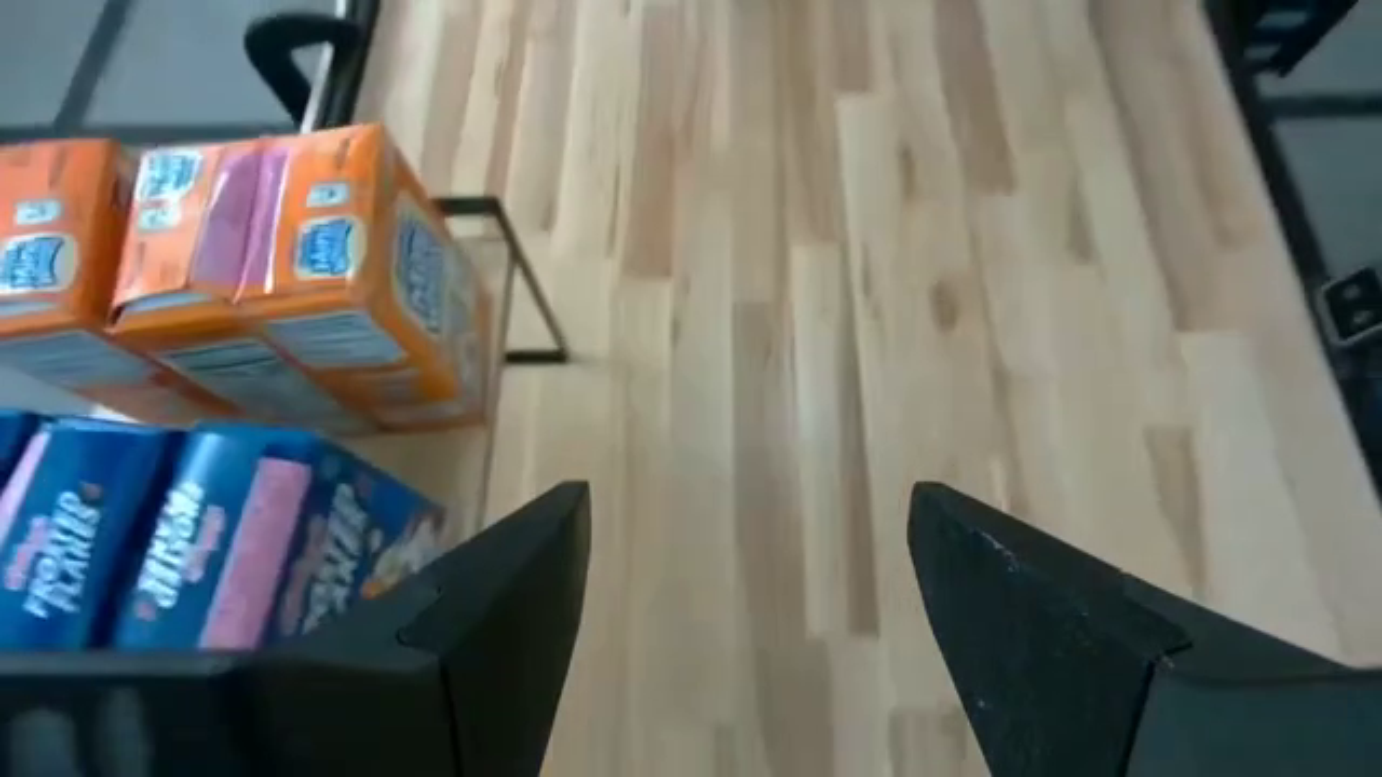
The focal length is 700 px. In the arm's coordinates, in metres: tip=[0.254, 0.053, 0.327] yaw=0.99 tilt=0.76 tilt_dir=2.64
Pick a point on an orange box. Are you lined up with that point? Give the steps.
Orange box: at (368, 298)
Going straight down, the gripper lands at: (762, 650)
Offset right in the image ≈ -0.119 m
Offset up in the image ≈ 0.089 m
Image right, in the arm's axes = (cos(yaw), sin(yaw)) = (cos(0.99), sin(0.99)) = (0.549, 0.836)
Image up, in the arm's axes = (-sin(yaw), cos(yaw)) = (-0.836, 0.549)
Move = offset right * image right + offset up * image up = -0.119 * (0.549, 0.836) + 0.089 * (-0.836, 0.549) = (-0.140, -0.051) m
Target = tip + move = (0.254, 0.053) + (-0.140, -0.051) = (0.114, 0.002) m
Length of the move = sqrt((-0.140)^2 + (-0.051)^2) = 0.149 m
Lined up (within 0.02 m)? 0.149 >= 0.02, so no
